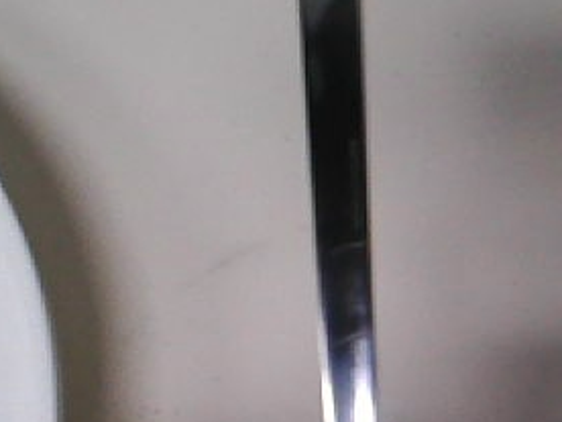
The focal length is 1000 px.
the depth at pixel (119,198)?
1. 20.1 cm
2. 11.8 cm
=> 1
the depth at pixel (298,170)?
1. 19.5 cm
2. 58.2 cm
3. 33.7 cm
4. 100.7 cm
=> 1
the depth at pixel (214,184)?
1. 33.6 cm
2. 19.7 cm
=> 2
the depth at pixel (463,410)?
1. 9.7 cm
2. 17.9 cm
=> 2
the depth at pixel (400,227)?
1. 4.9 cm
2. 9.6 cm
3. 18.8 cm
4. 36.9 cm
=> 3
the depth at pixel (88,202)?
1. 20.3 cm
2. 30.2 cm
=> 1
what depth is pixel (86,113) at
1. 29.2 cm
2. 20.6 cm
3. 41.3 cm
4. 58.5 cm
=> 2
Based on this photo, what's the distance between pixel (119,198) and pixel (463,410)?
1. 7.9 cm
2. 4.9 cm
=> 1
